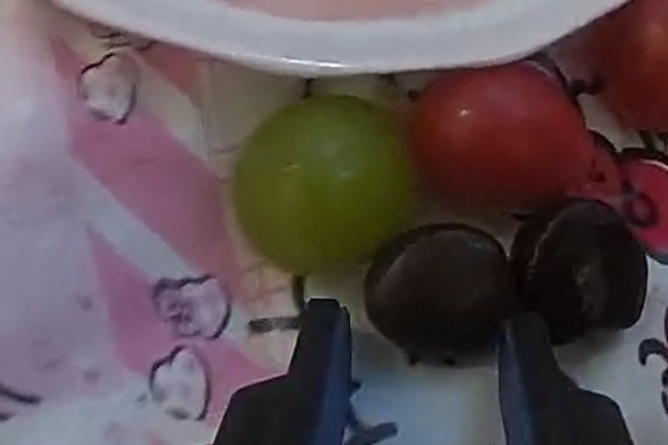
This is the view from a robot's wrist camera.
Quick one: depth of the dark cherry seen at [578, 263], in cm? Depth: 12.5 centimeters.
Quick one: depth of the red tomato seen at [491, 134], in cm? Maybe 13.0 centimeters.
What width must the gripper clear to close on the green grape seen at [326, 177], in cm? I'd put it at 3.1 centimeters.
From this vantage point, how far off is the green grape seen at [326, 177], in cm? Estimated at 12.2 centimeters.
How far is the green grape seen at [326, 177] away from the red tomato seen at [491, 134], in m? Around 0.030 meters.
